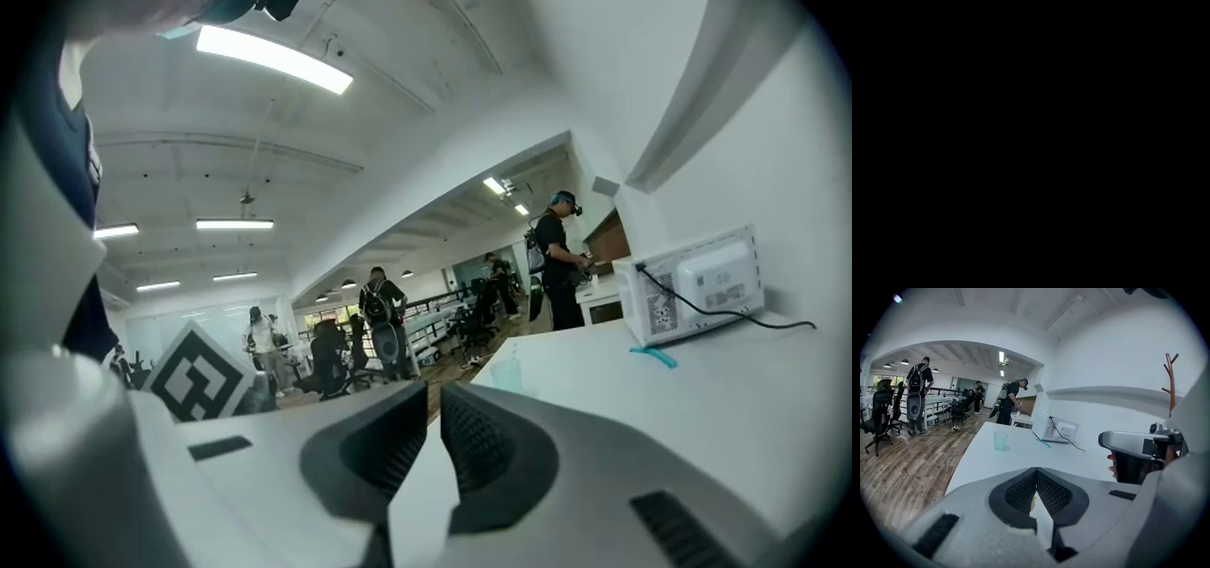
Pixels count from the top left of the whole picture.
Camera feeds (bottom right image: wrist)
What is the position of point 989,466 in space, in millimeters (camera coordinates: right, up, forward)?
(-188, -163, 301)

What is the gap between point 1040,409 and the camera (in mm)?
1911

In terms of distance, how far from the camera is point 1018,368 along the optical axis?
3.861 meters

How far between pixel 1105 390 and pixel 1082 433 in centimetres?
60.7

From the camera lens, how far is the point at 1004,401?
1.594 m

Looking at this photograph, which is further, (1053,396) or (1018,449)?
(1053,396)

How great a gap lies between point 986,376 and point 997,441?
611.0 cm

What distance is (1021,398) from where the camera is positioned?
427.0cm

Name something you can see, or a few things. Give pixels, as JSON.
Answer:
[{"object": "white straw", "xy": [1011, 428]}]

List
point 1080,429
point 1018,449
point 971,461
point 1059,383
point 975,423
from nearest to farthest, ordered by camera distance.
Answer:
point 971,461 → point 1018,449 → point 1080,429 → point 1059,383 → point 975,423

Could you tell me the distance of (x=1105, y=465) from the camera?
1.879ft

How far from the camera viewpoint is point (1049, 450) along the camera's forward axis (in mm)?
630

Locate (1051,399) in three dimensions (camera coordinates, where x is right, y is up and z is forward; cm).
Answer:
(38.0, 65.4, 179.5)

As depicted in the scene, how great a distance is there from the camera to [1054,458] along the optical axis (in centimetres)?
52.5

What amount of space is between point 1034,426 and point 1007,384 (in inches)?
47.22

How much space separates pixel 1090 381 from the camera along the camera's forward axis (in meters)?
0.850

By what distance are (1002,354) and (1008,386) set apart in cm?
236.7

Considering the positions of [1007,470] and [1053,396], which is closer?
[1007,470]
